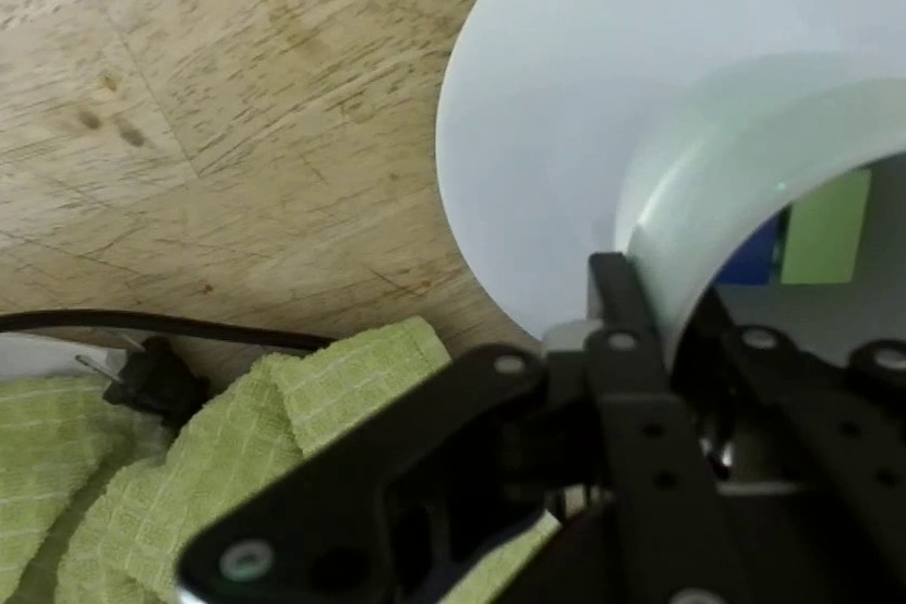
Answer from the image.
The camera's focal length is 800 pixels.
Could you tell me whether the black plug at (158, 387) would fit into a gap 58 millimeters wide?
yes

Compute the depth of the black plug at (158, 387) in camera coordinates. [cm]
In this image, the depth of the black plug at (158, 387) is roughly 27.7 centimeters.

